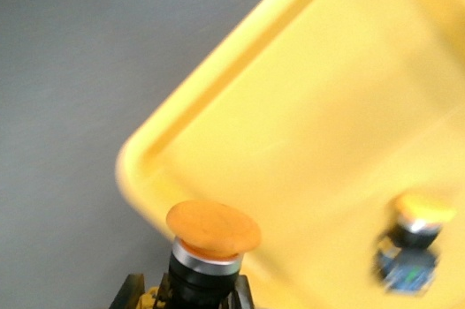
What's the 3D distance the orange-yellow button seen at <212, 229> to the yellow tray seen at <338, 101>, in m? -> About 0.182 metres apart.
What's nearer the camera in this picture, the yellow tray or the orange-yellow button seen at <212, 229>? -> the orange-yellow button
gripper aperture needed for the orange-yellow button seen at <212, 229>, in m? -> About 0.038 metres across.
